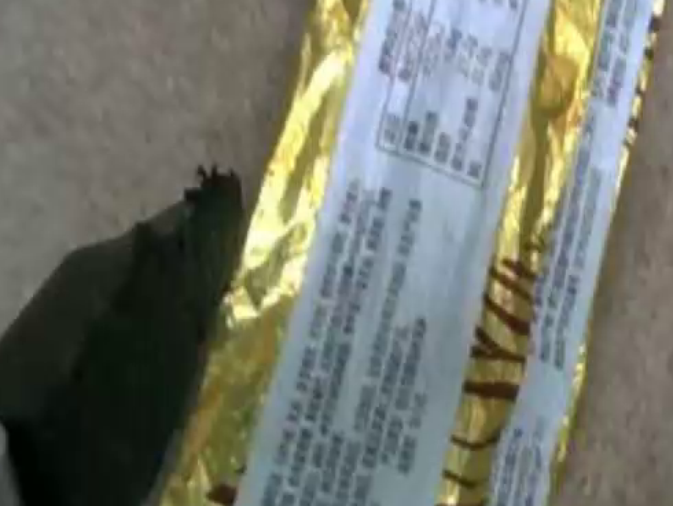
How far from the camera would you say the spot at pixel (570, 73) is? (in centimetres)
13.0
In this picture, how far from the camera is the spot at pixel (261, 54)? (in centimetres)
14.3
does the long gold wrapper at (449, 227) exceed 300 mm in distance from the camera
nope
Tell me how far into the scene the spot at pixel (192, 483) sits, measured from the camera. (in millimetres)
126
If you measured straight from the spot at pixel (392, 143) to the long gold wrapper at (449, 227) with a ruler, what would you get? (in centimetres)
1.6
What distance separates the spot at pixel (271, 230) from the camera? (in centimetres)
12.9
